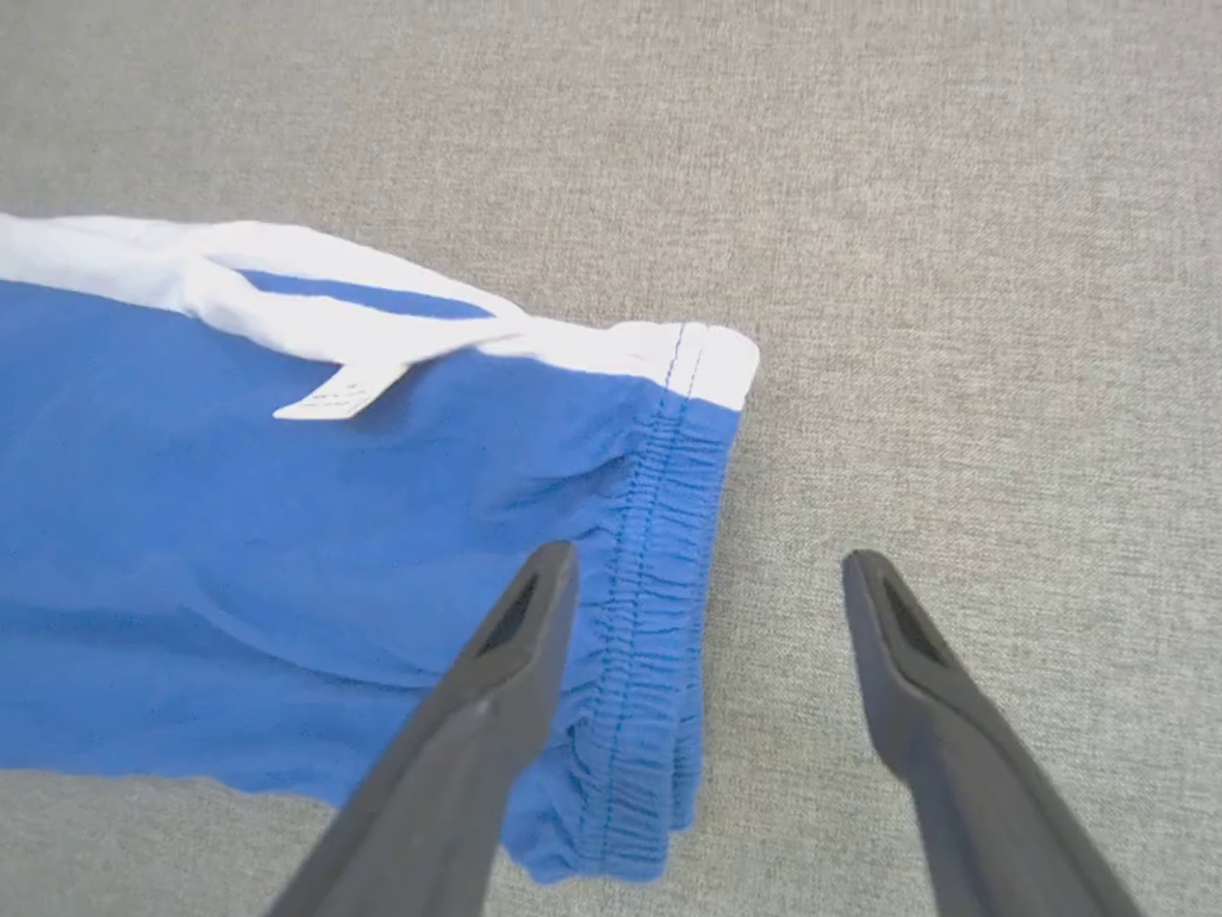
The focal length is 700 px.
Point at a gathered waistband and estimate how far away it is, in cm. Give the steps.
Location: (644, 618)
Endpoints: (625, 876), (673, 397)
Size in the image = √((673 − 625)² + (876 − 397)²) = 481 px
Actual size ≈ 9.4 cm
Distance from the camera = focal length × actual size ÷ size in the image = 700 × 9.4 ÷ 481 = 13.7 cm
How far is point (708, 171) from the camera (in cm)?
19.4
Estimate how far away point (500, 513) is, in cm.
15.6
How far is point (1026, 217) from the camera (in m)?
0.18
